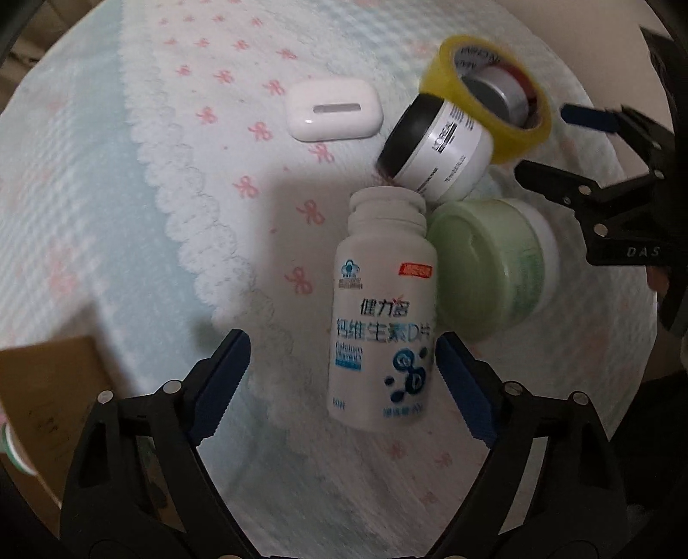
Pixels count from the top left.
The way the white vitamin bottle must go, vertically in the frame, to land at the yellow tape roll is up.
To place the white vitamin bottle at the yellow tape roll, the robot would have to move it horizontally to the right in the image.
